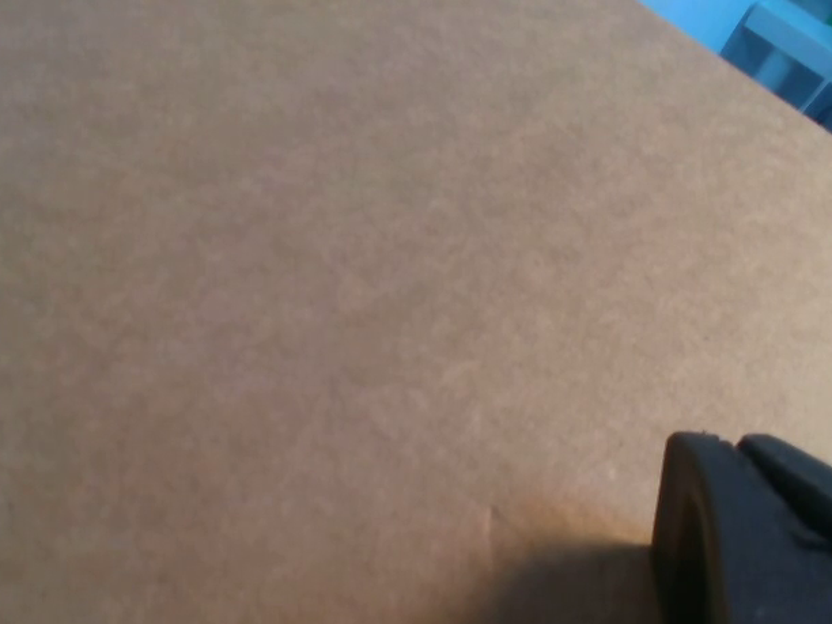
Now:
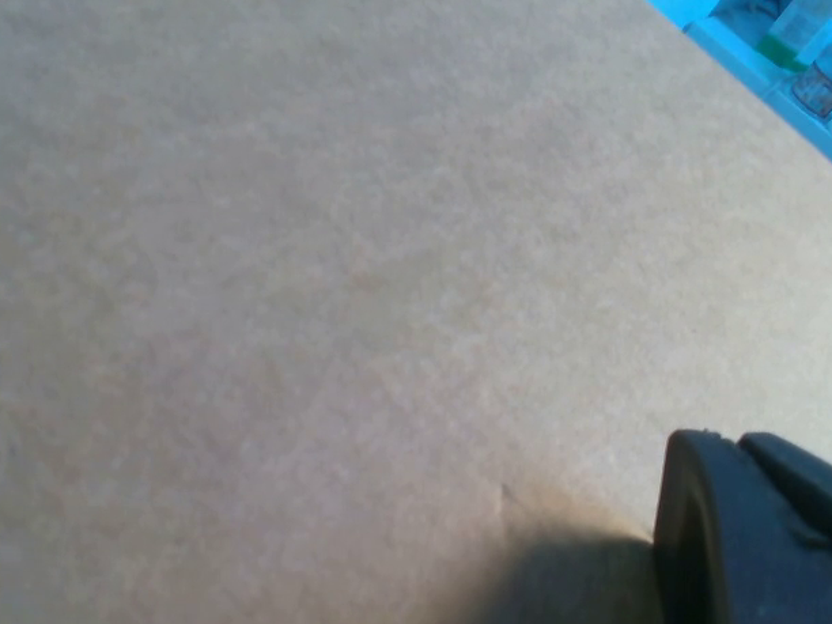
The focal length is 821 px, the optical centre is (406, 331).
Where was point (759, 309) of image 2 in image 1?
[780, 311]
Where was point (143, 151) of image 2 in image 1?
[142, 216]
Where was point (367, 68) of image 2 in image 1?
[363, 114]
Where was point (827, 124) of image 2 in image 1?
out of view
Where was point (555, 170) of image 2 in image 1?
[555, 192]
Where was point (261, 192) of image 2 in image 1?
[254, 243]
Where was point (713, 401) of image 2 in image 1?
[726, 410]
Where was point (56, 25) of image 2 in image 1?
[65, 109]
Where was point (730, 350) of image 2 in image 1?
[747, 356]
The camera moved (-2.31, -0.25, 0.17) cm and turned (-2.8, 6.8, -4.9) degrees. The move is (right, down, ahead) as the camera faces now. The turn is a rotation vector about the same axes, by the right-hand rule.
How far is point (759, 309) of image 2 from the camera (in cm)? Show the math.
Same point in image 1: (780, 311)
Lens distortion: small
Without the rotation = (780, 311) rotated by (2.8, -6.8, 4.9) degrees = (670, 299)
Parallax in x = 670 − 759 = -89 px
Pixels from centre = 670 − 406 = 264 px
Depth = (focal length × move right − pixels from centre × move ahead) ÷ parallax = (821 × (-2.31) − 264 × 0.17) ÷ (-89) = (-1896.51 − 44.88) ÷ (-89) = -1941.39 ÷ (-89) = 21.8 cm
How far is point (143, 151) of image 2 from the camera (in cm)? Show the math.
Same point in image 1: (142, 216)
Lens distortion: small
Without the rotation = (142, 216) rotated by (2.8, -6.8, 4.9) degrees = (40, 141)
Parallax in x = 40 − 143 = -103 px
Pixels from centre = 40 − 406 = -366 px
Depth = (focal length × move right − pixels from centre × move ahead) ÷ parallax = (821 × (-2.31) − (-366) × 0.17) ÷ (-103) = (-1896.51 − (-62.22)) ÷ (-103) = -1834.29 ÷ (-103) = 17.8 cm
